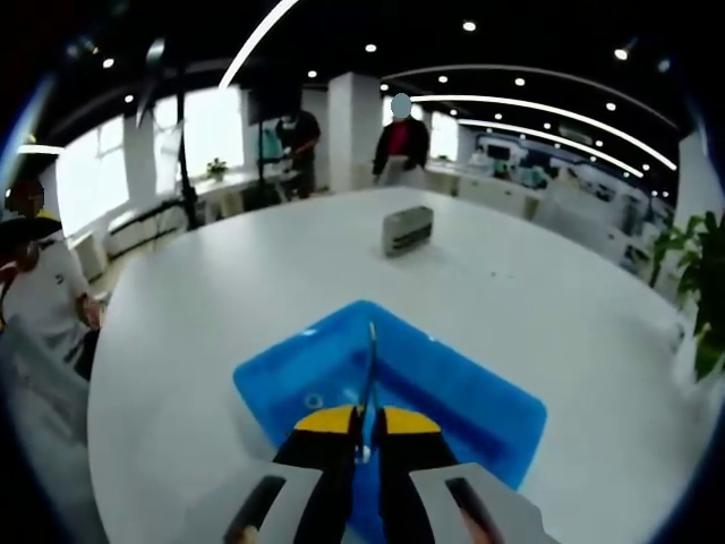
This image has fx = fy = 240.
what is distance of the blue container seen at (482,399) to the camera 13.7 cm
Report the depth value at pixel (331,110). 320.6 cm
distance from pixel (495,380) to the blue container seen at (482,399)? 1.8 cm
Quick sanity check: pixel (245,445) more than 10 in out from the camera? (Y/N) N
